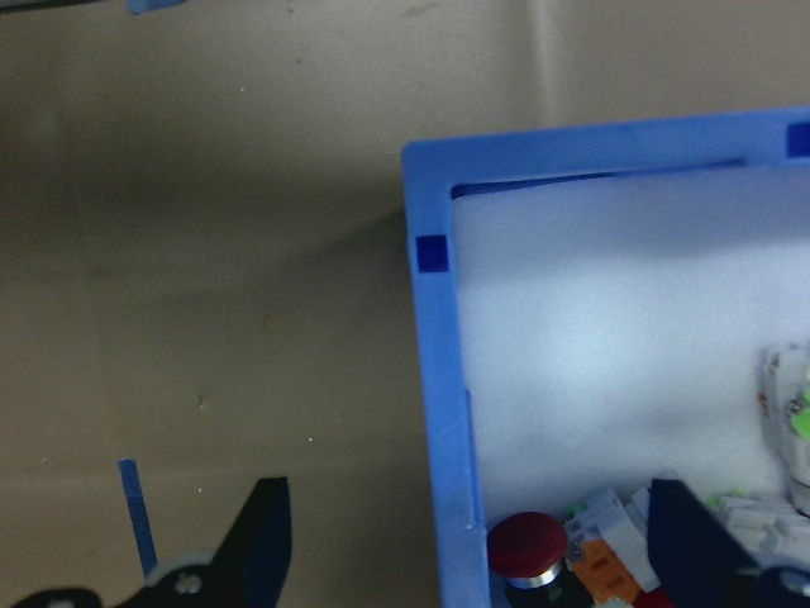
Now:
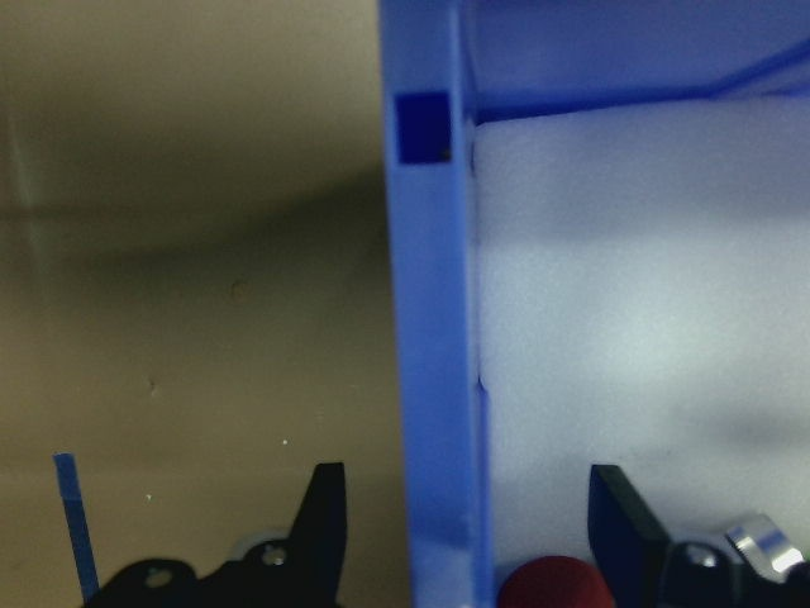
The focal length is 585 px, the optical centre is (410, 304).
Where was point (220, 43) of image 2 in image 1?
[250, 132]
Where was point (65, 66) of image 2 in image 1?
[123, 150]
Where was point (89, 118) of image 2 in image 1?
[144, 191]
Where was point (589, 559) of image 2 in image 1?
[550, 513]
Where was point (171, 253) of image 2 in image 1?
[214, 295]
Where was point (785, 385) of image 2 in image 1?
[684, 376]
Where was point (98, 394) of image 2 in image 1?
[155, 410]
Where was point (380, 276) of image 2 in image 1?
[382, 307]
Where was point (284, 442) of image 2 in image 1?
[309, 439]
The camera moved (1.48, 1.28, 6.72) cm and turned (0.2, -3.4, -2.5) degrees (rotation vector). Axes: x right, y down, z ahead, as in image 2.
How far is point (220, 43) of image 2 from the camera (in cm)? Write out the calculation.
In image 1: (250, 132)
Lens distortion: small
Without the rotation = (250, 132) rotated by (-0.2, 3.4, 2.5) degrees = (294, 131)
Disparity in y = 131 - 43 = 88 px
Pixels from centre = 131 - 304 = -173 px
Depth = (focal length * move down - pixels from centre * move ahead) / disparity = (585 * 1.28 - (-173) * 6.72) / 88 = (748.8 - (-1162.56)) / 88 = 1911.36 / 88 = 21.7 cm
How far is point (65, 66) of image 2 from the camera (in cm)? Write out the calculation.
In image 1: (123, 150)
Lens distortion: small
Without the rotation = (123, 150) rotated by (-0.2, 3.4, 2.5) degrees = (172, 145)
Disparity in x = 172 - 65 = 107 px
Pixels from centre = 172 - 410 = -238 px
Depth = (focal length * move right - pixels from centre * move ahead) / disparity = (585 * 1.48 - (-238) * 6.72) / 107 = (865.8 - (-1599.36)) / 107 = 2465.16 / 107 = 23.0 cm
